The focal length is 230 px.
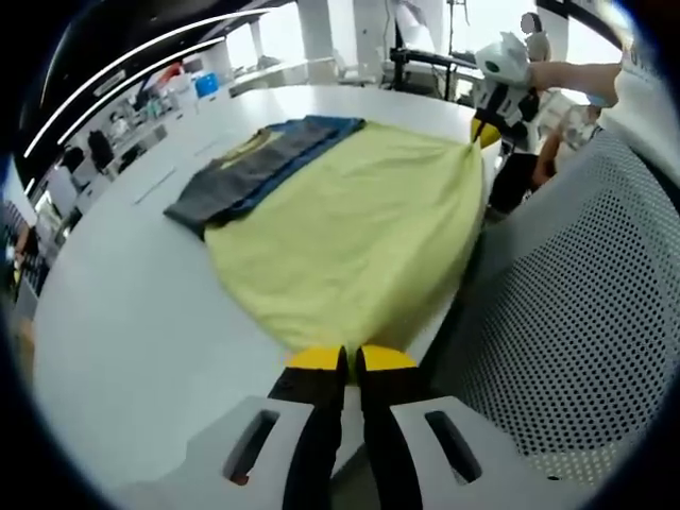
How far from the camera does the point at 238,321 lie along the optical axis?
164 millimetres

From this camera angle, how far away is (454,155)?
0.258 meters

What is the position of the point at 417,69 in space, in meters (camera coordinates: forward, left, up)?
(1.469, -0.604, 1.635)

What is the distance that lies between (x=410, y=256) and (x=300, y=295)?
0.089 m

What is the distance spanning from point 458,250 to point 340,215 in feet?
0.386

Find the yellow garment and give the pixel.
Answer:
[350,228]

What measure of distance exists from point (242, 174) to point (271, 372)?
0.274 meters

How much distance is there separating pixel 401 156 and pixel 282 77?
115.97 inches

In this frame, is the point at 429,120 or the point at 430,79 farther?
the point at 430,79

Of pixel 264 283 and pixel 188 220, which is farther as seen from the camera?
pixel 188 220

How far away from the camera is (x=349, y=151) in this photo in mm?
309

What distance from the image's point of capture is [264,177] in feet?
0.911

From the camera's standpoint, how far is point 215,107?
2.592ft

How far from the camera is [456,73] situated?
1.251 meters

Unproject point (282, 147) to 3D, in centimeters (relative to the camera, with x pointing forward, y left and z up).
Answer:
(33.5, 11.2, 17.4)

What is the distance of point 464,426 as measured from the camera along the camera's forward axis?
0.146 feet

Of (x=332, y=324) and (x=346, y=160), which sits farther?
(x=346, y=160)

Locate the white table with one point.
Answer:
(128,309)

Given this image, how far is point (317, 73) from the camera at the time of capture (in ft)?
8.433
